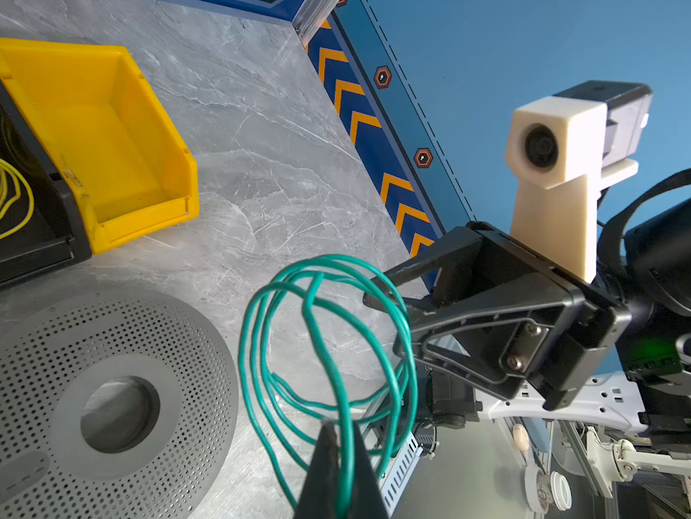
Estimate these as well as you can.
**Question:** Say which is nearer to the lens: pixel (24, 317) or pixel (174, 86).
**Answer:** Pixel (24, 317).

**Question:** Say which is nearer to the lens: pixel (496, 512) or pixel (117, 183).
**Answer:** Pixel (117, 183).

**Question:** Say which is nearer to the lens: pixel (537, 377) or pixel (204, 161).
**Answer:** Pixel (537, 377).

**Question:** Pixel (613, 19) — depth?
**Answer:** About 49.5 centimetres.

